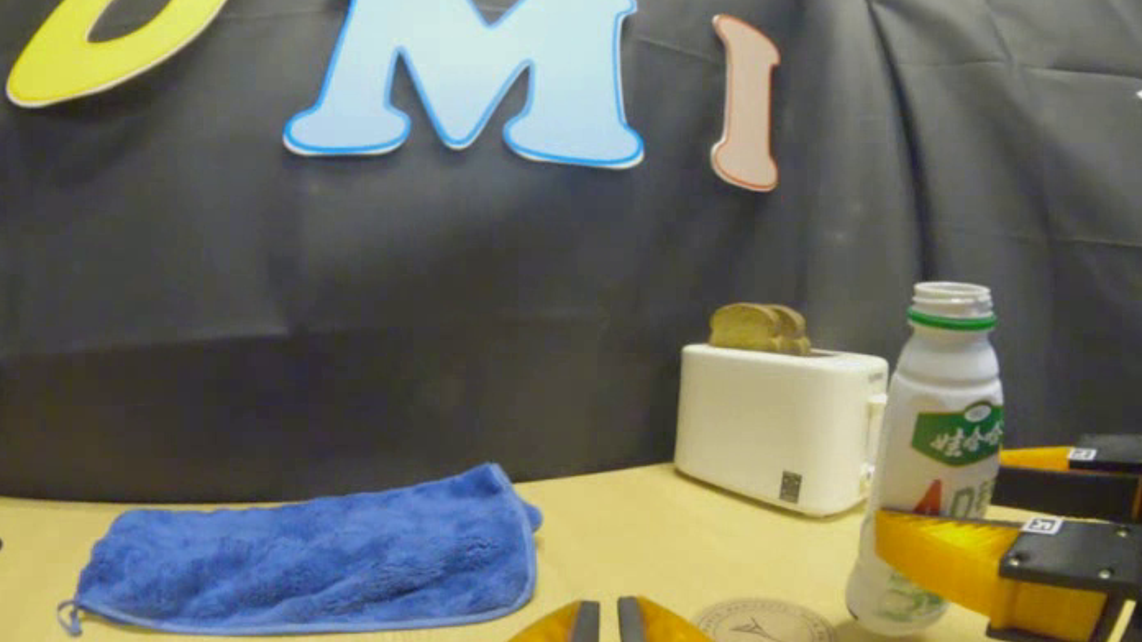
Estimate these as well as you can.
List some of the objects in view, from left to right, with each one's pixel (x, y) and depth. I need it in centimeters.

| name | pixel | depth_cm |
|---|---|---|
| blue towel | [458, 549] | 36.2 |
| white toaster | [796, 432] | 48.6 |

